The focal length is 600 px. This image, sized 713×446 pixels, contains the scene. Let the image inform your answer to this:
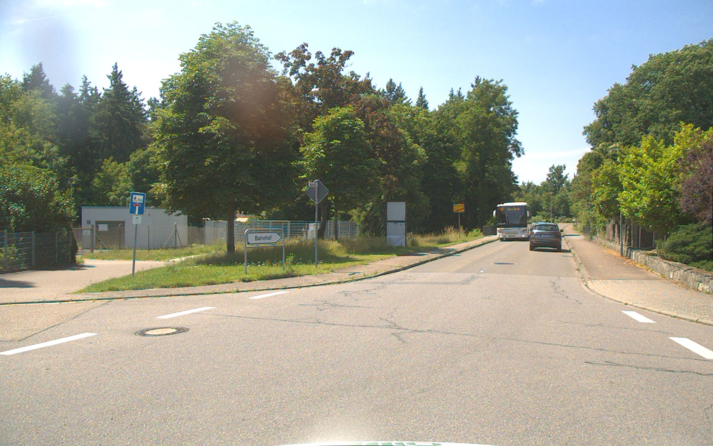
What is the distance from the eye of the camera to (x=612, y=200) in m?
26.6

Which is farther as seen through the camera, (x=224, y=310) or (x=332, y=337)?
(x=224, y=310)

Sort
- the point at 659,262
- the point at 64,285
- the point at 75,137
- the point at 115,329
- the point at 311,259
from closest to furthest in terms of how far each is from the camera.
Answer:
1. the point at 115,329
2. the point at 64,285
3. the point at 659,262
4. the point at 311,259
5. the point at 75,137

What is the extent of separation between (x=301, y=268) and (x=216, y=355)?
481 inches

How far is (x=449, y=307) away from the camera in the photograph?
1105 centimetres

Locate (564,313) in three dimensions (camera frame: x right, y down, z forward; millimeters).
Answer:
(3604, 1588, 10681)

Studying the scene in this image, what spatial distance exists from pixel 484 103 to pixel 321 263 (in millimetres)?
57118

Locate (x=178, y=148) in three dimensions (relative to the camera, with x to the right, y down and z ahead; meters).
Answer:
(-8.29, -3.04, 27.07)

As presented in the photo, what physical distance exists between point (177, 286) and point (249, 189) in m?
9.17

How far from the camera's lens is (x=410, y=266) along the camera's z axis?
880 inches

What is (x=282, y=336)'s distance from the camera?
8228 mm

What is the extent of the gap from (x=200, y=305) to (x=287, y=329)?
360 cm

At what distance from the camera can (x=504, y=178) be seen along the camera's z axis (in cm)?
7024

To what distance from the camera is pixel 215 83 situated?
26560 millimetres

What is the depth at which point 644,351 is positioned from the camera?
736 centimetres

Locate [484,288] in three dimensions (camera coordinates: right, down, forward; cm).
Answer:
(295, 160, 1446)

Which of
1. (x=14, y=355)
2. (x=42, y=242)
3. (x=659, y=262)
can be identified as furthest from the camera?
(x=42, y=242)

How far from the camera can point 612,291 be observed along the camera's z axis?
14118 millimetres

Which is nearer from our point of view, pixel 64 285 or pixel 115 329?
pixel 115 329

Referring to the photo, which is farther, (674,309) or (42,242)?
(42,242)

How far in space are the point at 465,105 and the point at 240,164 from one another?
5246 centimetres

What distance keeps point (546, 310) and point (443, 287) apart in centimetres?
393

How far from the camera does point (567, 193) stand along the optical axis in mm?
53708
